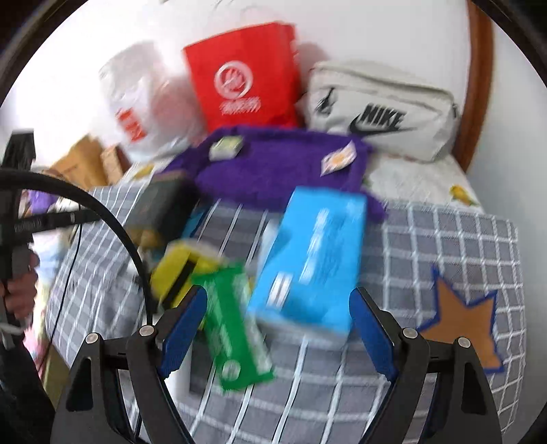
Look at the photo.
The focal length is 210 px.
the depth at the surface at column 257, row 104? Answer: 39.1cm
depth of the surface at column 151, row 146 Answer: 43.7cm
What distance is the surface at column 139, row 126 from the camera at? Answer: 38.3cm
